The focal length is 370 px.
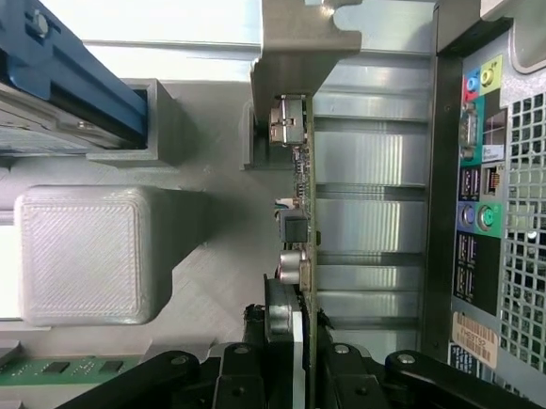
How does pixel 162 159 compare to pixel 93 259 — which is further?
pixel 162 159

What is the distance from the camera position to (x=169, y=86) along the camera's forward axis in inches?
8.27

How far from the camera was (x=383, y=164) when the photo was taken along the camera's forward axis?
222 millimetres

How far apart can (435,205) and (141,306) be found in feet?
0.588

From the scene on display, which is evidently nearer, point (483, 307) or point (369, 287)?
point (483, 307)

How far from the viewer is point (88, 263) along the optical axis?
71mm

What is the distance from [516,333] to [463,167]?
8.7 centimetres

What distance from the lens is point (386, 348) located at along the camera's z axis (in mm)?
225

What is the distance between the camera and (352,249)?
223mm

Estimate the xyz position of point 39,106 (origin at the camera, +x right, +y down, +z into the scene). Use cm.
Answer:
(-6.3, -2.6, 9.8)

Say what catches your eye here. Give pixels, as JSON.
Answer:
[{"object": "gpu", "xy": [306, 195]}]

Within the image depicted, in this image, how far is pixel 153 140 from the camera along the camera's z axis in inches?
6.71

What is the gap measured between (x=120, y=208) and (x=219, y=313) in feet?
0.515

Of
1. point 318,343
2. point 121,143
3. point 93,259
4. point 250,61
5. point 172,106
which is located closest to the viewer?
point 93,259

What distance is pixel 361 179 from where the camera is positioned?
22.2cm

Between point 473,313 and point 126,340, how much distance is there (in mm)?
190

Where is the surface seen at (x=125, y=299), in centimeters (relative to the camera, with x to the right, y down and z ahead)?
(-2.9, 1.9, 7.2)

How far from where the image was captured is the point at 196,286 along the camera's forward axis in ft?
0.701
